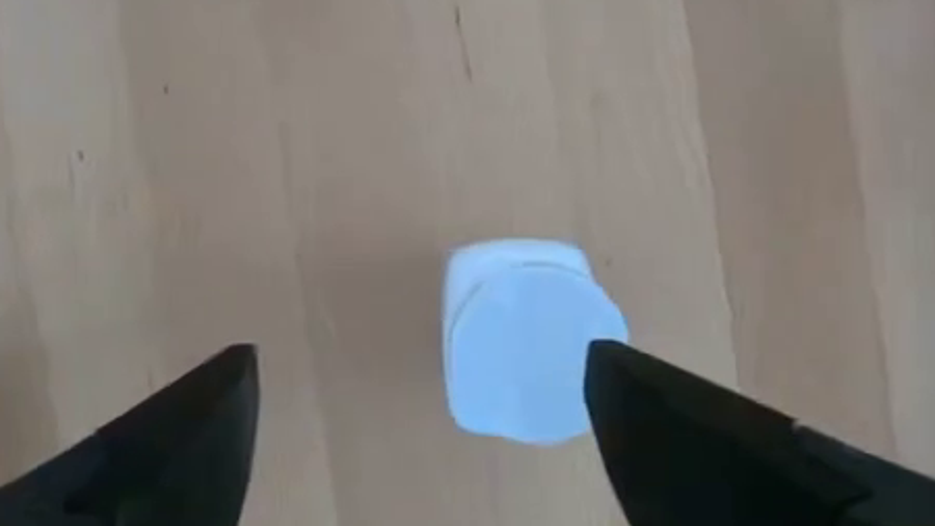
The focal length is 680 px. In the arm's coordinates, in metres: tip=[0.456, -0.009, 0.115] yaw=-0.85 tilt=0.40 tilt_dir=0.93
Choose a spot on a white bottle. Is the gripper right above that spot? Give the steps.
White bottle: pixel (530, 339)
Spot straight below the gripper: (433, 347)
Offset right in the picture: about 0.020 m
Offset up in the picture: about 0.002 m
Picture right, in the arm's axes = (cos(yaw), sin(yaw)) = (cos(-0.85), sin(-0.85)) = (0.660, -0.751)
Picture up, in the arm's axes = (-sin(yaw), cos(yaw)) = (0.751, 0.660)
Move = offset right * picture right + offset up * picture up = 0.020 * (0.660, -0.751) + 0.002 * (0.751, 0.660) = (0.015, -0.014) m
Target = tip + move = (0.456, -0.009) + (0.015, -0.014) = (0.471, -0.023) m
Distance to move = sqrt(0.015^2 + (-0.014)^2) = 0.021 m
Lined up (within 0.02 m)? 0.021 >= 0.02, so no
